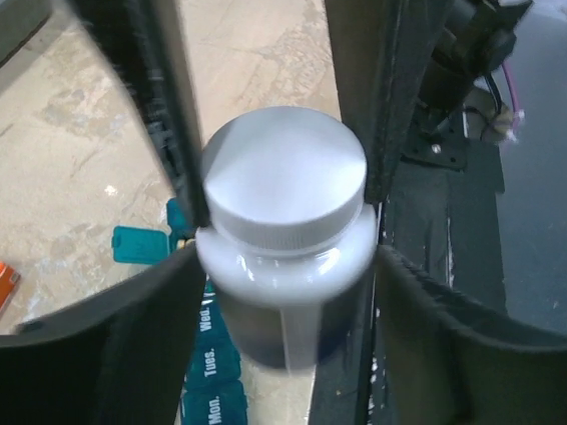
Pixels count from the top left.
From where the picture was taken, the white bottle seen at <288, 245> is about 8.6cm away.
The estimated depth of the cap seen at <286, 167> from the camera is 8.9cm.
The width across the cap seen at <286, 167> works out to 3.6cm.
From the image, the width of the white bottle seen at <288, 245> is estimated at 4.5cm.
